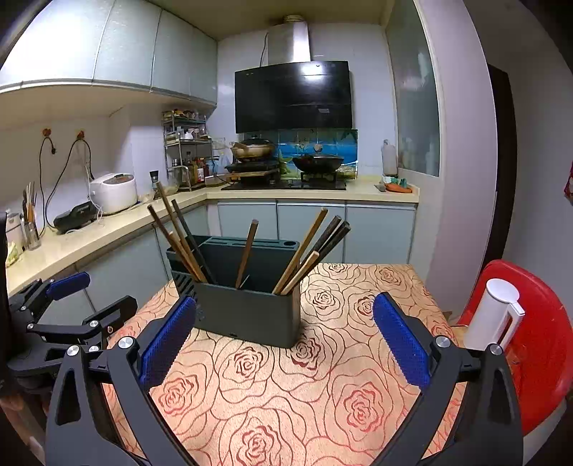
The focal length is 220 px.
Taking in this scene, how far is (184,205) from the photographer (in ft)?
3.417

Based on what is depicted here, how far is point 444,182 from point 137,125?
1645 mm

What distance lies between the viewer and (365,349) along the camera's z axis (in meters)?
0.311

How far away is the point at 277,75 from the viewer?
1.270 metres

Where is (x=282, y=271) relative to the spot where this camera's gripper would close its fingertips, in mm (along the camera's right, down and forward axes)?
(-4, 16, 194)

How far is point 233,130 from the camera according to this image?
161.0cm

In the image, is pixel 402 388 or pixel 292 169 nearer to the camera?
pixel 402 388

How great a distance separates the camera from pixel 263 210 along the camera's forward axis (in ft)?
3.924

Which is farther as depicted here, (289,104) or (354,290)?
(289,104)

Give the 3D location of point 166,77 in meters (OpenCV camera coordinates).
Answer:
(-0.727, -0.968, 0.951)

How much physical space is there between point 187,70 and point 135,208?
102.1cm

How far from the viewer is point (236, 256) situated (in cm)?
33.4

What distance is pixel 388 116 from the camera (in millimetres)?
1303

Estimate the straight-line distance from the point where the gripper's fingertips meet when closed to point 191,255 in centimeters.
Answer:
22.1

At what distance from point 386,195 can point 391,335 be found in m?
1.057

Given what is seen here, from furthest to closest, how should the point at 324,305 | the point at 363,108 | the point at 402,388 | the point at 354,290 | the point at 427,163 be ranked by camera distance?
the point at 363,108 > the point at 427,163 > the point at 354,290 > the point at 324,305 > the point at 402,388

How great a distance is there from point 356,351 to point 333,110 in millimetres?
1440

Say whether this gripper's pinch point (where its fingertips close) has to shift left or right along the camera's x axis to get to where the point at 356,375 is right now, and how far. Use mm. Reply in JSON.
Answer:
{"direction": "right", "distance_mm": 105}

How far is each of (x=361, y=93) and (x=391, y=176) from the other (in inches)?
25.65

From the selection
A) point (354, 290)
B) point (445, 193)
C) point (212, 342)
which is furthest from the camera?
point (445, 193)

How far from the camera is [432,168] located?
786 millimetres

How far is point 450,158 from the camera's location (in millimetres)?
637

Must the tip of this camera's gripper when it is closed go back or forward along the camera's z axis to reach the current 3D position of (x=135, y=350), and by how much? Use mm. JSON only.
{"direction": "back", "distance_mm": 66}

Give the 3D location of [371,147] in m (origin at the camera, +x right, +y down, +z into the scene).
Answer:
(0.628, -0.635, 1.425)

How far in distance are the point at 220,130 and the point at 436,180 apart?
159.7 cm

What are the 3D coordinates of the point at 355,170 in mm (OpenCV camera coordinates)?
(516, -476, 1512)

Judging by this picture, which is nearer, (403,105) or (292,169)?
(403,105)
